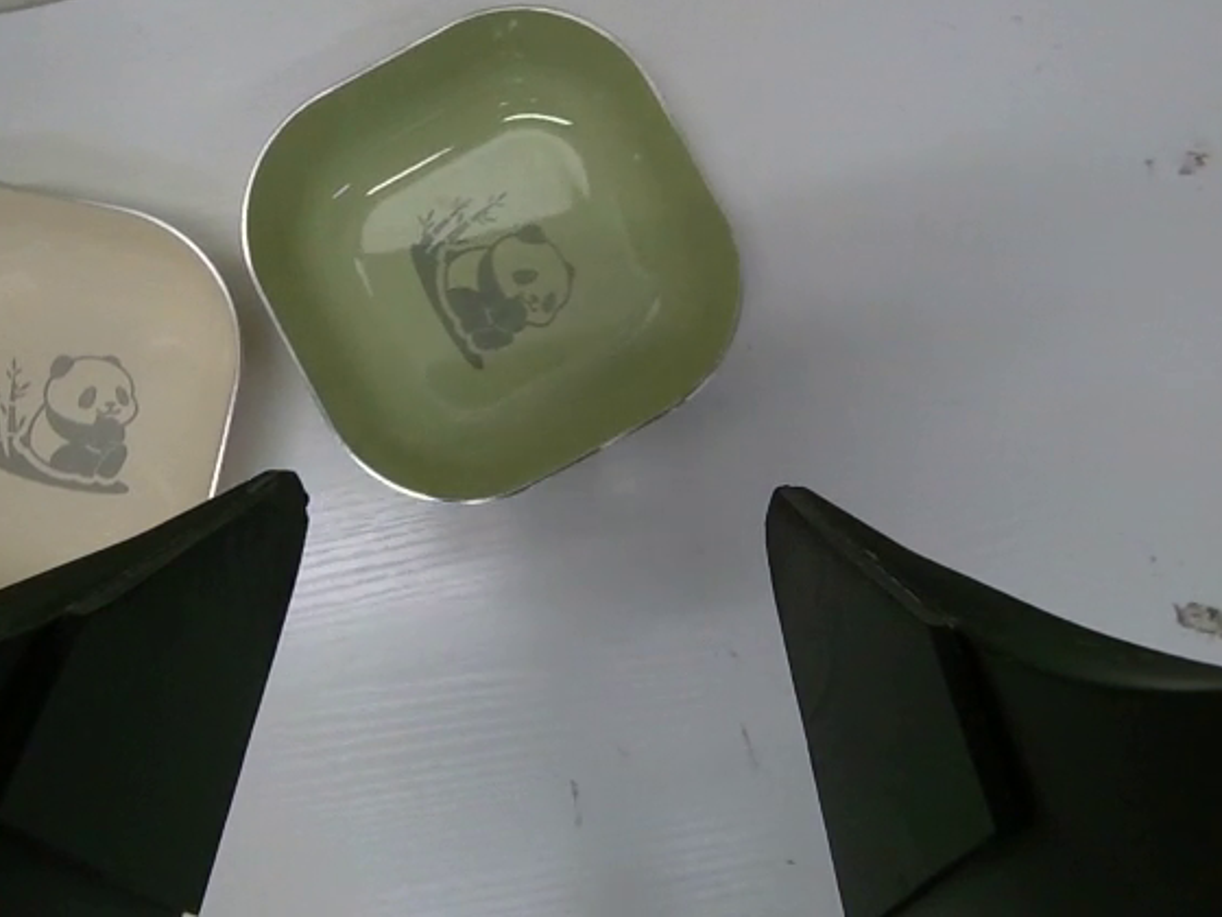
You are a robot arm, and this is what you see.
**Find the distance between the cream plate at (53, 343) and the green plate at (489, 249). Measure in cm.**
Roughly 15.8 cm

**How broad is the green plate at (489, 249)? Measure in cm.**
Roughly 14.3 cm

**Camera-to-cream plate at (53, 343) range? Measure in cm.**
Roughly 30.1 cm

